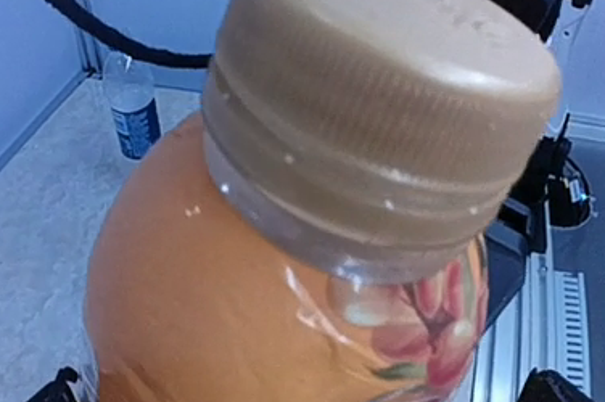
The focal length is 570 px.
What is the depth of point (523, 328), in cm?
56.3
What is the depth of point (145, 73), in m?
0.666
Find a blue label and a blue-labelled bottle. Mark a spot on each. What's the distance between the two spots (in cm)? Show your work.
Blue label: pixel (137, 126), depth ~ 68.1 cm
Blue-labelled bottle: pixel (126, 77), depth ~ 65.3 cm
Difference in the image plane ~ 5.7 cm
Depth difference = 68.1 - 65.3 = 2.8 cm
Straight-line distance = sqrt(difference in the image plane**2 + depth difference**2) = sqrt(5.7**2 + 2.8**2) = 6.4 cm
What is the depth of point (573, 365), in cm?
52.0
